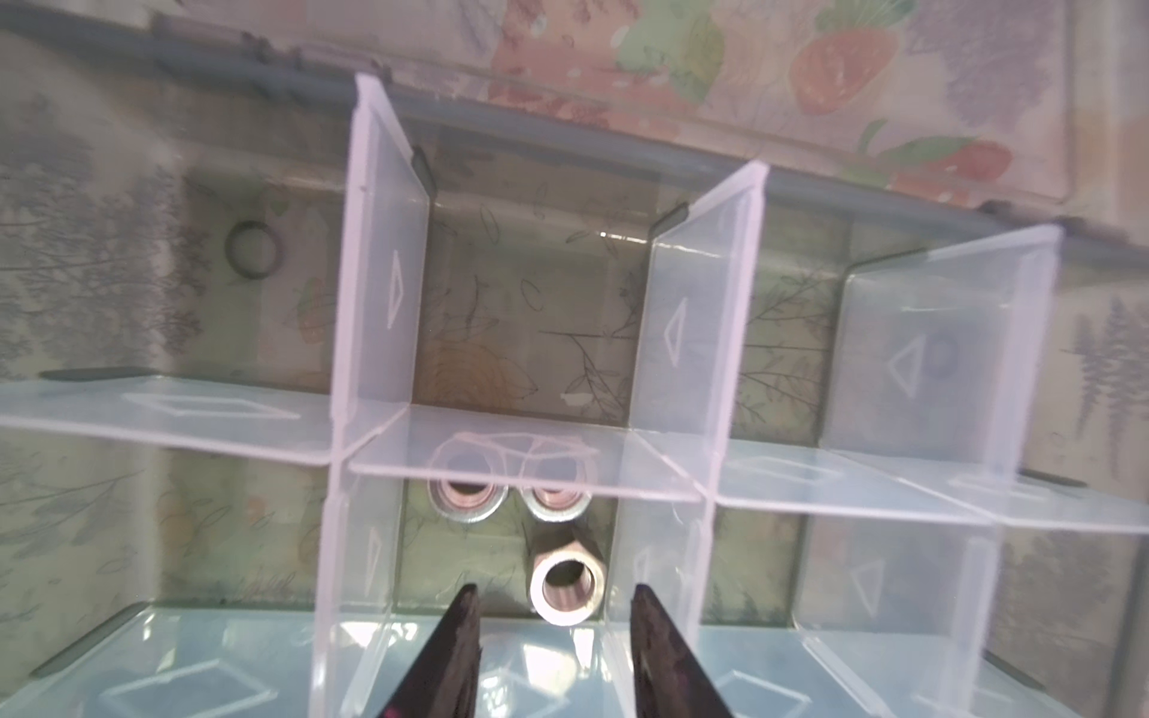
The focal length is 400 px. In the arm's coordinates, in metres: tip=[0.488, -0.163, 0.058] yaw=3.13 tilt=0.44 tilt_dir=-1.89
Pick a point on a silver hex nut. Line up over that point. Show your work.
Silver hex nut: pixel (567, 584)
Where the gripper would land: (537, 535)
Error right in the picture ≈ 0.010 m
Error up in the picture ≈ -0.016 m
Picture right, in the arm's axes = (cos(yaw), sin(yaw)) = (cos(3.13), sin(3.13)) = (-1.000, 0.012)
Picture up, in the arm's axes = (-sin(yaw), cos(yaw)) = (-0.012, -1.000)
Move = error right · picture right + error up · picture up = 0.010 · (-1.000, 0.012) + (-0.016) · (-0.012, -1.000) = (-0.010, 0.016) m
New position = tip + move = (0.488, -0.163) + (-0.010, 0.016) = (0.478, -0.147) m
Length of the move = √((-0.010)² + 0.016²) = 0.019 m
Lined up to begin with (within 0.02 m)? 0.019 < 0.02, so yes
